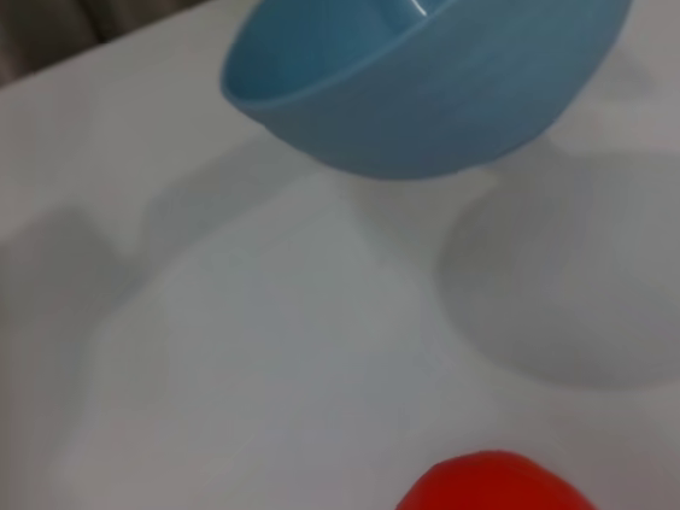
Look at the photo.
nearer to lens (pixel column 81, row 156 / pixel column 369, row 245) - Pixel column 369, row 245.
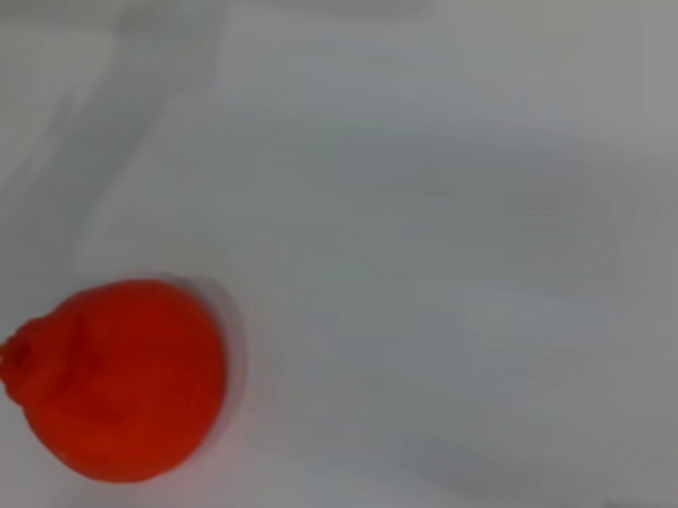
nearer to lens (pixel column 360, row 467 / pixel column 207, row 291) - Pixel column 360, row 467.
